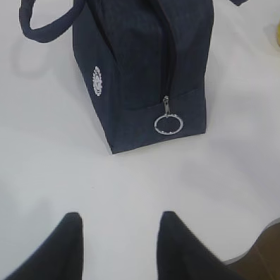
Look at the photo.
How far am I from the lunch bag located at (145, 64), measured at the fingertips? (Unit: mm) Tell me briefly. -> The lunch bag located at (145, 64) is 229 millimetres away.
